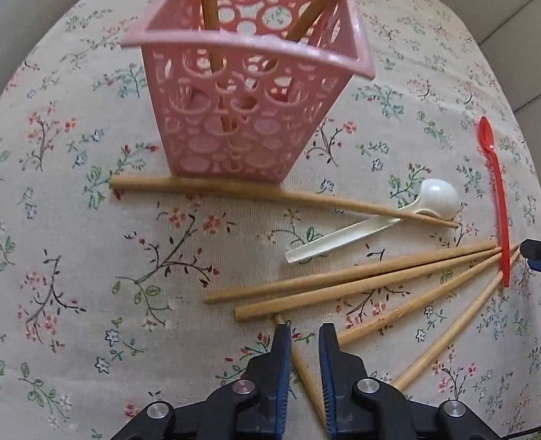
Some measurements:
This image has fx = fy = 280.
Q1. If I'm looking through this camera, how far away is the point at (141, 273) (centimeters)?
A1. It's about 14.1 cm away.

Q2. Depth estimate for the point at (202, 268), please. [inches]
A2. The depth is 5.9 in.

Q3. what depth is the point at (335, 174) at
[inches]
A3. Approximately 7.2 in.

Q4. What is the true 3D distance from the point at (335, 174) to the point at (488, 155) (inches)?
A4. That's roughly 7.8 in.

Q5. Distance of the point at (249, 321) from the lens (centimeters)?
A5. The point at (249, 321) sits about 14.5 cm away.

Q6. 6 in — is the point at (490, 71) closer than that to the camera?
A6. no

